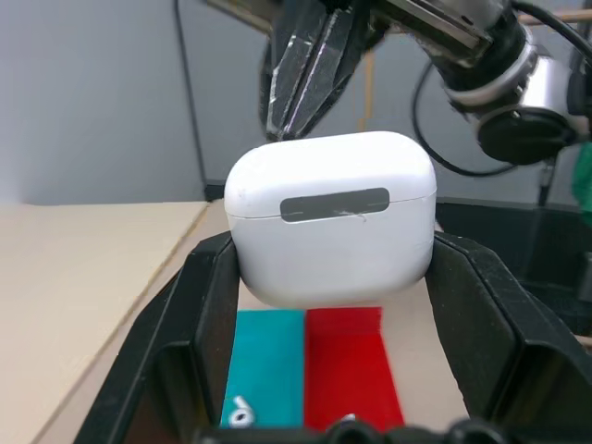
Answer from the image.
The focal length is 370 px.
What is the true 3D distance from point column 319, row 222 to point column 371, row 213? 12 millimetres
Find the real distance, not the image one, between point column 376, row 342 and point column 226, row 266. 301 millimetres
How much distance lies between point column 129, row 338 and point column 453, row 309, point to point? 67 millimetres
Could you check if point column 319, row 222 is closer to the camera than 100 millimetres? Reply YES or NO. YES
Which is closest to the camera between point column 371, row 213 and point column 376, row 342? point column 371, row 213
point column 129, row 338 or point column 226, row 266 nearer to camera point column 129, row 338
